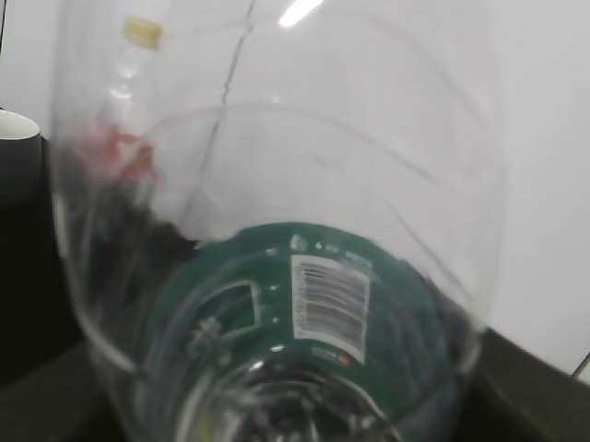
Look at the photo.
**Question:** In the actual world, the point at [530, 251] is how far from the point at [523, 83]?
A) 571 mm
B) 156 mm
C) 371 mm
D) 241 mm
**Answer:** B

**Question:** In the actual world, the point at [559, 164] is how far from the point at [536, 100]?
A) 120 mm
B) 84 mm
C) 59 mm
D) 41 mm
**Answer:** C

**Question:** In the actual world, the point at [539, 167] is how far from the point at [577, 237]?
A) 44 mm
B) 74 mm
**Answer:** B

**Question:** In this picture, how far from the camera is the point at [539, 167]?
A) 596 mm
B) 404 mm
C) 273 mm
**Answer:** B

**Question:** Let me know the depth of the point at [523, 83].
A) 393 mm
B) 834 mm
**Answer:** A

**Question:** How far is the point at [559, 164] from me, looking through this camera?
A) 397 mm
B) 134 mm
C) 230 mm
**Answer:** A

